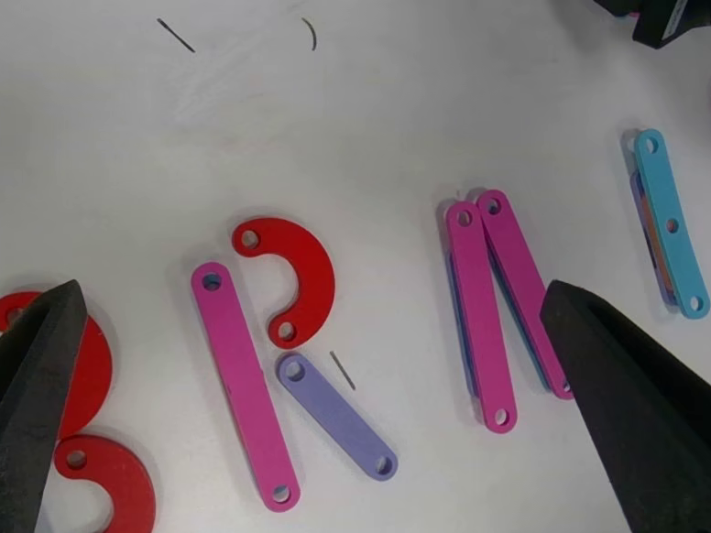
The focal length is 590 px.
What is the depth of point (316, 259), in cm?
30.8
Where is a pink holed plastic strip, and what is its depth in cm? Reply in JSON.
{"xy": [235, 355], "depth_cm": 29.4}
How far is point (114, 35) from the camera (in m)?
0.289
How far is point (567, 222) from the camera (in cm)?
35.2
